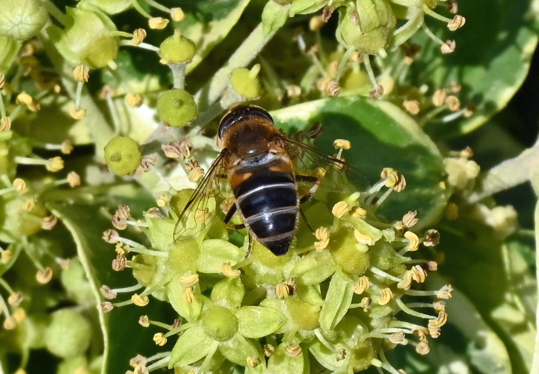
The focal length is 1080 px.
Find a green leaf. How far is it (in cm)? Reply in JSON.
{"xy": [378, 150], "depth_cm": 10.8}
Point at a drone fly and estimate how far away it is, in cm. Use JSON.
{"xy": [261, 177], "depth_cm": 9.1}
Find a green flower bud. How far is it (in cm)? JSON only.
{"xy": [86, 37], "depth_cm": 10.0}
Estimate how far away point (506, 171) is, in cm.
11.3
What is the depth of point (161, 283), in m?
0.095
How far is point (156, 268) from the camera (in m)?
0.097
